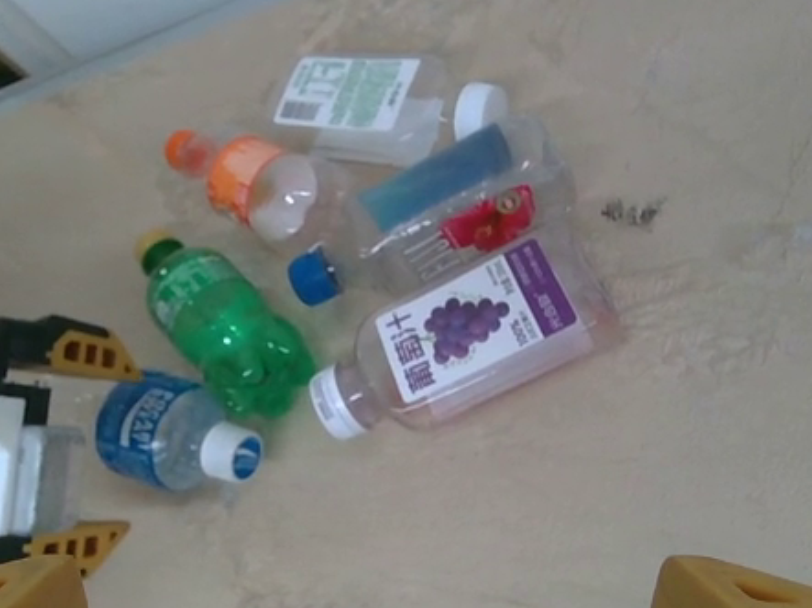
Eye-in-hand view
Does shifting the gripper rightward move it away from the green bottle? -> yes
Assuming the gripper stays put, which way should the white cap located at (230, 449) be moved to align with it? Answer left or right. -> right
